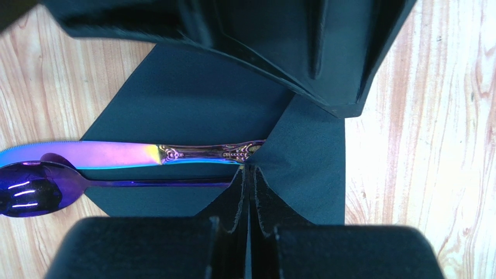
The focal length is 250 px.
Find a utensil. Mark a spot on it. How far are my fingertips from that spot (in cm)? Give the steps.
Where the fingertips would meet: pixel (250, 174), depth ≈ 14.9 cm
Utensil: pixel (93, 155), depth ≈ 17.0 cm
Forward = object depth - fingertip depth = 17.0 - 14.9 = 2.1 cm
Right of the fingertips ≈ -10.6 cm
Down from the fingertips ≈ -1.0 cm
Total distance = √(forward² + right² + down²) = √(2.1² + (-10.6)² + (-1.0)²) = 10.9 cm
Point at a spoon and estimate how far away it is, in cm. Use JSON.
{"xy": [43, 185], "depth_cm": 15.4}
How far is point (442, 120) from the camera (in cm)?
15.7
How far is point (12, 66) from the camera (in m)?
0.162
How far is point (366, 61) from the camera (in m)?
0.095
